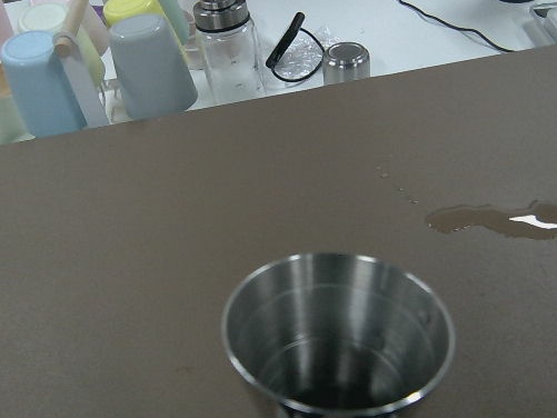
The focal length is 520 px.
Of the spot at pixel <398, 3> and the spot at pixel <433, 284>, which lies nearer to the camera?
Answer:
The spot at pixel <433, 284>
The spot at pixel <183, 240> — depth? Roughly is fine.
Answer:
0.35 metres
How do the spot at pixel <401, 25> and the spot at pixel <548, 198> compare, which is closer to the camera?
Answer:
The spot at pixel <548, 198>
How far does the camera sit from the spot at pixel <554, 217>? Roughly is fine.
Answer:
0.32 metres
